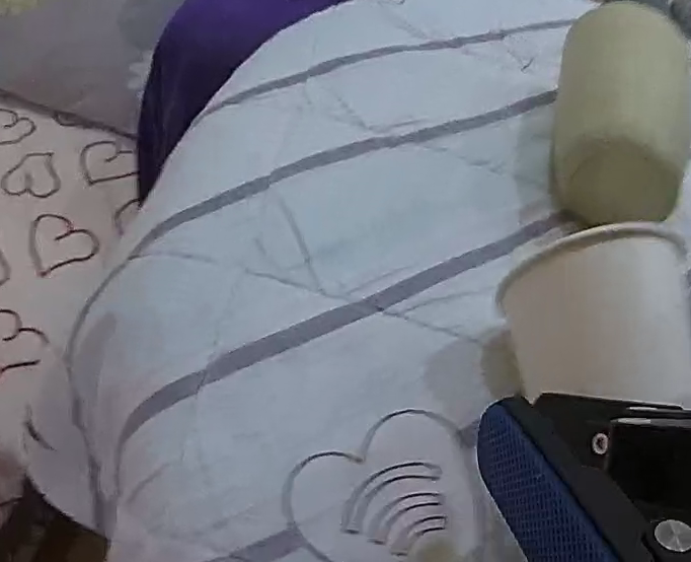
1. How far is the surface at (80, 18) located from the surface at (65, 115)? (in centimetres)
That's roughly 14.5 centimeters.
2. How far is the surface at (610, 413) located from the surface at (566, 12)? (in centimetres)
That's roughly 36.3 centimeters.
3. How far is the surface at (346, 283) located from the surface at (188, 64)? (in centimetres)
That's roughly 41.2 centimeters.
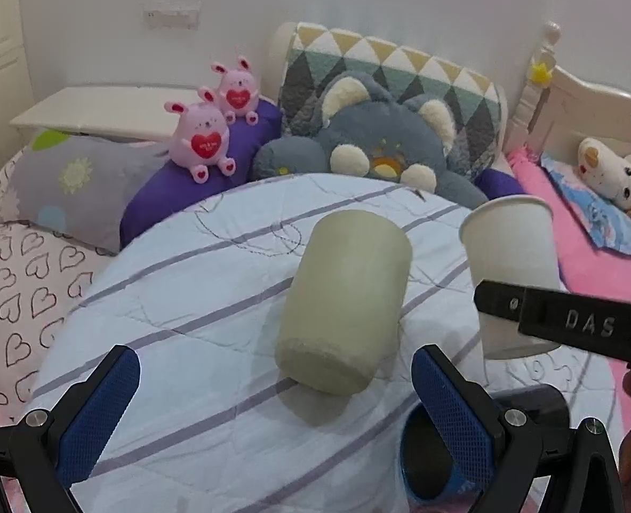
4. How far is the surface at (468, 434) located from the surface at (486, 399)? (in centimetres)
That's roughly 1.1 centimeters.
5. How far is the surface at (46, 111) located from the surface at (69, 186)? (in centimetres)
That's roughly 57.5 centimeters.
6. How far is the surface at (217, 416) located from the surface at (107, 325)? (in centimetres)
That's roughly 10.3 centimeters.
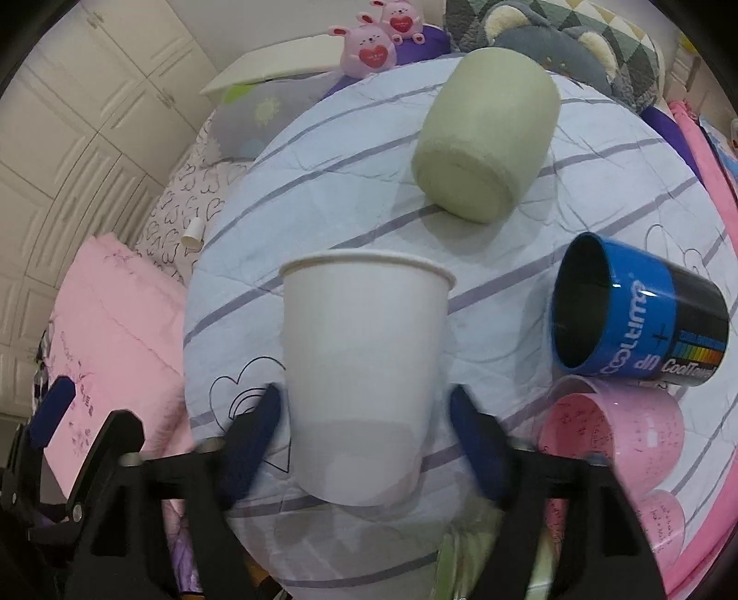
7. How far is the surface at (178, 379) located from the surface at (159, 329)? (in centimetres)
That's roughly 12.3 centimeters.
8. How far is the surface at (538, 326) located from the surface at (134, 318)? (in centimetres)
That's roughly 69.3 centimeters.
9. How far is the surface at (417, 188) located from the surface at (522, 131)? (in centimetres)
That's roughly 7.9 centimeters.
